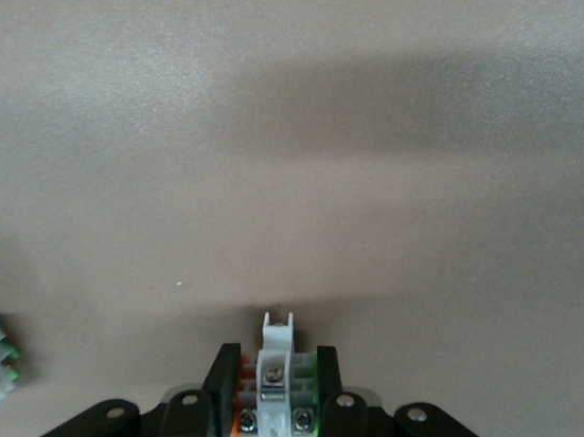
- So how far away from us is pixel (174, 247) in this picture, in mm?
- 159 millimeters
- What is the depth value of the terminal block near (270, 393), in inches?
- 5.1 inches
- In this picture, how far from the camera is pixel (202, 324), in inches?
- 6.6 inches
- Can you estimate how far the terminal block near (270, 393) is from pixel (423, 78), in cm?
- 11.5 centimeters
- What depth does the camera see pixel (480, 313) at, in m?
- 0.161 meters
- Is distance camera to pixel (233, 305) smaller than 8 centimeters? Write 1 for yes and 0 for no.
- 0
